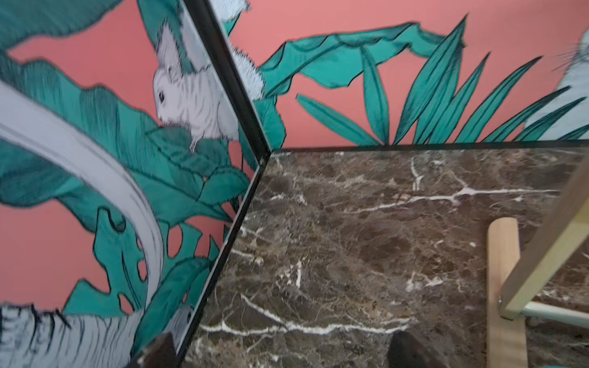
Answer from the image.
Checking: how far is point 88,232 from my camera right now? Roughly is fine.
29 cm
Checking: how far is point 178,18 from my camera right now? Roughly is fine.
41 cm
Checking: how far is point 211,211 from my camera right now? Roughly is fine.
49 cm
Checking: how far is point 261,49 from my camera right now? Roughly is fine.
48 cm
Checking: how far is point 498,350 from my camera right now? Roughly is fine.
28 cm
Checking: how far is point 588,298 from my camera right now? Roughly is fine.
30 cm
